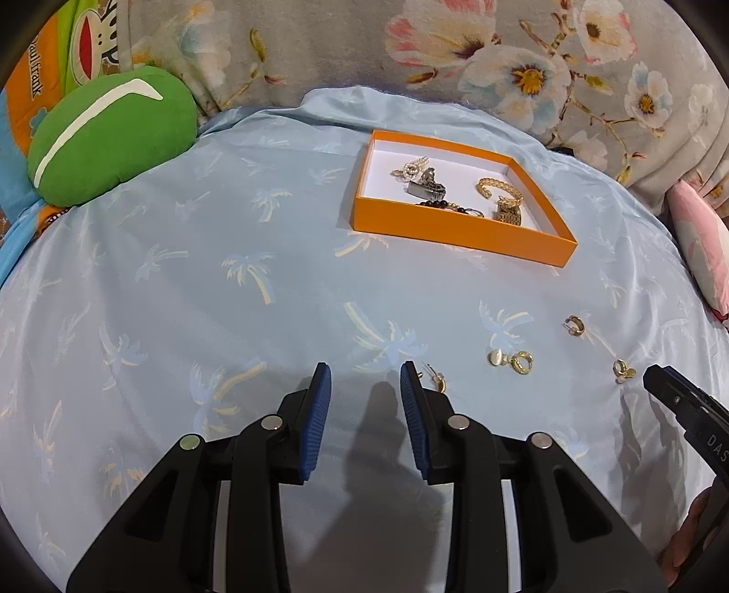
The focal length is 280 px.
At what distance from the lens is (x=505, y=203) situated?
0.280 m

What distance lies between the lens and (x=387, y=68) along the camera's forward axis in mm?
362

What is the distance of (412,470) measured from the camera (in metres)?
0.108

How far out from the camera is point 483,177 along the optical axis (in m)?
0.334

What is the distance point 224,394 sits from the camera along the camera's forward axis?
123 millimetres

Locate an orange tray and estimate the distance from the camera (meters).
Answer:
(460,228), 0.211 meters

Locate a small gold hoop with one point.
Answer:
[435,379]

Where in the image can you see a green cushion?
[110,137]

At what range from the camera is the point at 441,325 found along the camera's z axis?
0.166m

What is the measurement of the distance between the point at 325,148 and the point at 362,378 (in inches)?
13.03

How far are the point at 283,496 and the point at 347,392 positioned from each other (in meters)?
0.060

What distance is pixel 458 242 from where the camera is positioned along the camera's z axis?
22.1cm

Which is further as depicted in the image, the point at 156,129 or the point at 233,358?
the point at 156,129

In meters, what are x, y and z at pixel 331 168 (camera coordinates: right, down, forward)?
(-0.040, -0.151, 0.308)

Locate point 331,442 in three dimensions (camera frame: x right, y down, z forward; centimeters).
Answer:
(-1.5, 6.6, 11.4)

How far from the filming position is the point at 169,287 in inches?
6.47

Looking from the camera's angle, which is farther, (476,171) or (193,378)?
(476,171)

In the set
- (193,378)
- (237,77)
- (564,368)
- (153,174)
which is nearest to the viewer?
(193,378)

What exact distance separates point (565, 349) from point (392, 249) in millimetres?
151

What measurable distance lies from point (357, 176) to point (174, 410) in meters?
0.283
